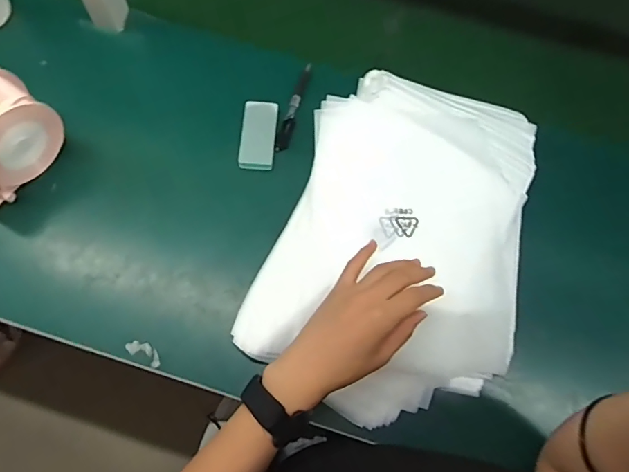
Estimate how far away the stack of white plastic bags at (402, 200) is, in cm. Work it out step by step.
Edges: (475, 99), (352, 423)
Real size parallel to the image plane ≈ 38.9 cm
Apparent size = √((475 − 352)² + (423 − 99)²) = 347 px
Focal length ≈ 440 px
Depth = focal length × real size / apparent size = 440 × 38.9 / 347 = 49.3 cm
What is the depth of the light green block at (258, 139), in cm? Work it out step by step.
Edges: (261, 101), (254, 169)
Real size parallel to the image plane ≈ 8.7 cm
Apparent size = √((261 − 254)² + (169 − 101)²) = 68 px
Depth = focal length × real size / apparent size = 440 × 8.7 / 68 = 56.3 cm
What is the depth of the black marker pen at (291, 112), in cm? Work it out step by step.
Edges: (307, 64), (278, 151)
Real size parallel to the image plane ≈ 12.4 cm
Apparent size = √((307 − 278)² + (151 − 64)²) = 92 px
Depth = focal length × real size / apparent size = 440 × 12.4 / 92 = 59.3 cm
